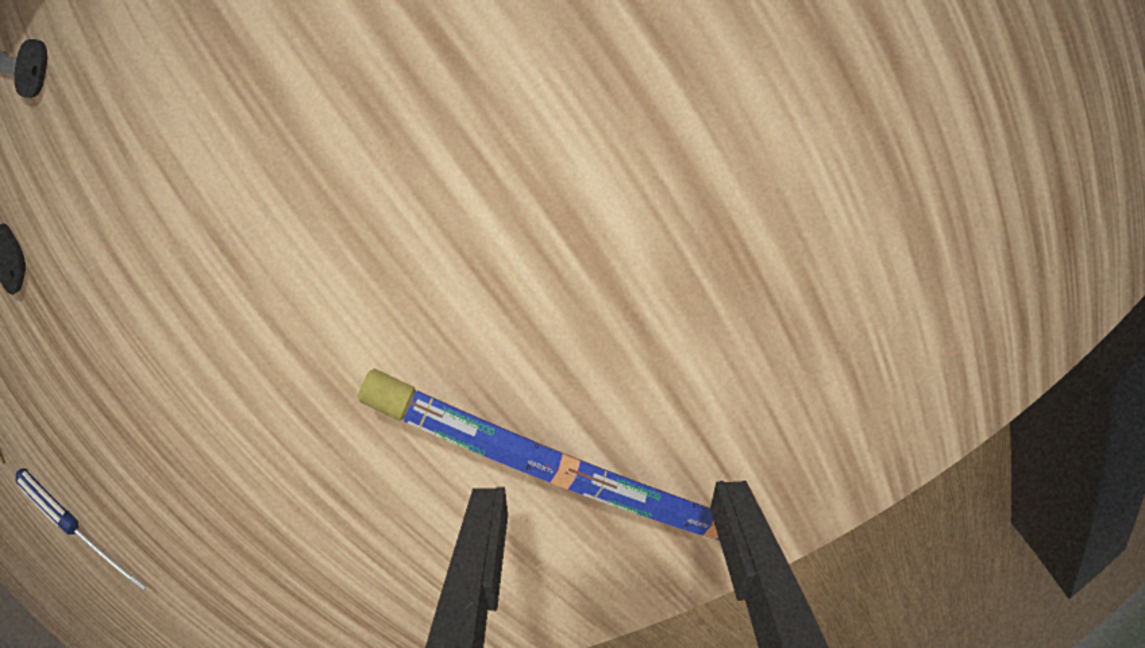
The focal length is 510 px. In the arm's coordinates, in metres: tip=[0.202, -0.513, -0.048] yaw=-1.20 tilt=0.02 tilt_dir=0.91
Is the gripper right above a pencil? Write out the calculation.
Pencil: pixel (531, 455)
Spot straight below the gripper: (606, 443)
Offset right in the image ≈ -0.020 m
Offset up in the image ≈ 0.002 m
Image right, in the arm's axes = (cos(yaw), sin(yaw)) = (cos(-1.20), sin(-1.20)) = (0.362, -0.932)
Image up, in the arm's axes = (-sin(yaw), cos(yaw)) = (0.932, 0.362)
Move = offset right · image right + offset up · image up = -0.020 · (0.362, -0.932) + 0.002 · (0.932, 0.362) = (-0.005, 0.019) m
New position = tip + move = (0.202, -0.513) + (-0.005, 0.019) = (0.197, -0.494) m
Length of the move = √((-0.005)² + 0.019²) = 0.01965 m
Lined up (within 0.02 m)? 0.01965 < 0.02, so yes
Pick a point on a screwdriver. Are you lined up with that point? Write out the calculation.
Screwdriver: pixel (62, 516)
Spot straight below the gripper: (606, 443)
Offset right in the image ≈ -0.280 m
Offset up in the image ≈ -0.070 m
Image right, in the arm's axes = (cos(yaw), sin(yaw)) = (cos(-1.20), sin(-1.20)) = (0.362, -0.932)
Image up, in the arm's axes = (-sin(yaw), cos(yaw)) = (0.932, 0.362)
Move = offset right · image right + offset up · image up = -0.280 · (0.362, -0.932) + (-0.070) · (0.932, 0.362) = (-0.167, 0.236) m
New position = tip + move = (0.202, -0.513) + (-0.167, 0.236) = (0.035, -0.277) m
Length of the move = √((-0.167)² + 0.236²) = 0.289 m
Lined up (within 0.02 m)? 0.289 ≥ 0.02, so no
